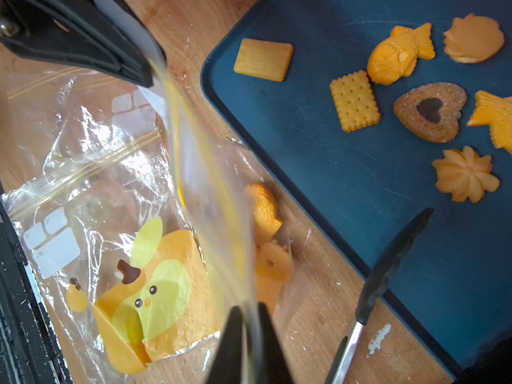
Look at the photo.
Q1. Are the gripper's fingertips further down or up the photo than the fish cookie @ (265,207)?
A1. The gripper's fingertips are further down in the photo.

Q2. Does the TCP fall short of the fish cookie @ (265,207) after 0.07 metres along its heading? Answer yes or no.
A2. yes

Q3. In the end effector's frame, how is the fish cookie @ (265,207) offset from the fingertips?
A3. Move the gripper 0.013 metres right, 0.047 metres down and 0.139 metres forward.

